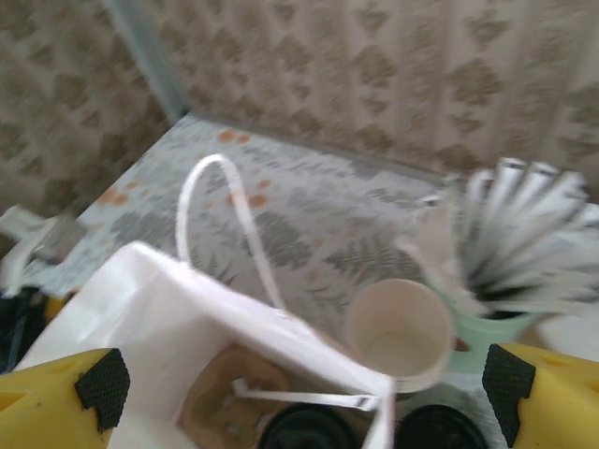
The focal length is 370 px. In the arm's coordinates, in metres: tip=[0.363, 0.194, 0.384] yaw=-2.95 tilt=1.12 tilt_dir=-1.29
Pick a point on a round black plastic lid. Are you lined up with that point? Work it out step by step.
Round black plastic lid: at (304, 433)
Spot straight below the gripper: below the picture
Offset right in the picture ≈ -0.049 m
Offset up in the picture ≈ 0.026 m
Picture right, in the arm's axes = (cos(yaw), sin(yaw)) = (cos(-2.95), sin(-2.95)) = (-0.982, -0.190)
Picture up, in the arm's axes = (-sin(yaw), cos(yaw)) = (0.190, -0.982)
Move = offset right × picture right + offset up × picture up = -0.049 × (-0.982, -0.190) + 0.026 × (0.190, -0.982) = (0.053, -0.016) m
Goal = tip + move = (0.363, 0.194) + (0.053, -0.016) = (0.416, 0.178) m
Distance to move = √(0.053² + (-0.016)²) = 0.055 m
Lined up (within 0.02 m)? 0.055 ≥ 0.02, so no
